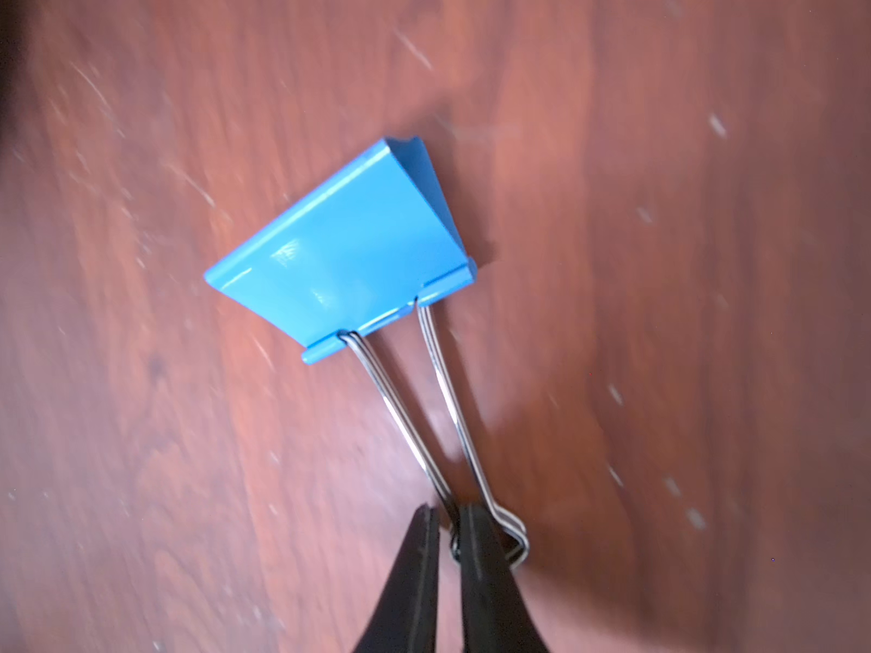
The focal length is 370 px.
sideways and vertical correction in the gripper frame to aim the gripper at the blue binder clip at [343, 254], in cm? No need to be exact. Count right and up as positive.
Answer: -2, 6
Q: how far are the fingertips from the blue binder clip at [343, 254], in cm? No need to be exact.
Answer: 7
